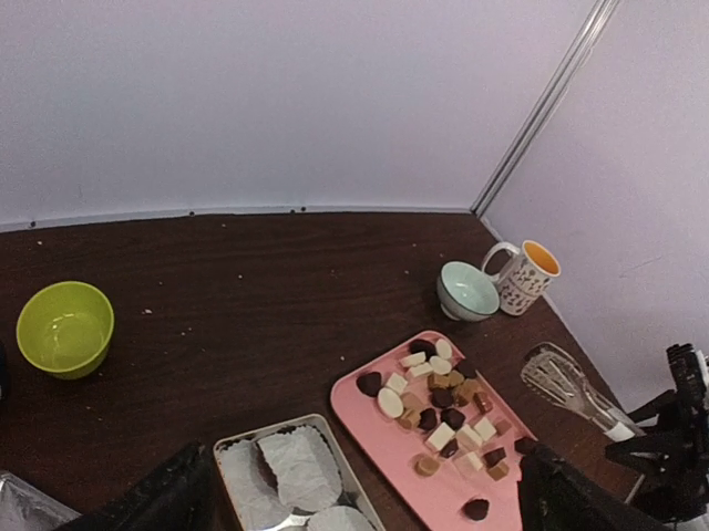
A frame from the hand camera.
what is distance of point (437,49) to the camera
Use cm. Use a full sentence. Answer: From the lens, point (437,49) is about 54.6 cm away.
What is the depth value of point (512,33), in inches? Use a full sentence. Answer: The camera is separated from point (512,33) by 22.5 in.
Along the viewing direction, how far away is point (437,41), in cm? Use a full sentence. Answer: The z-distance from the camera to point (437,41) is 53.2 cm.
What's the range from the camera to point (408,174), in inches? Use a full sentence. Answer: Seen from the camera, point (408,174) lies at a depth of 29.2 in.
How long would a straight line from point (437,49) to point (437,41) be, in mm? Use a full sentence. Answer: The distance from point (437,49) to point (437,41) is 15 mm.
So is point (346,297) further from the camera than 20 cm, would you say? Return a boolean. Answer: true
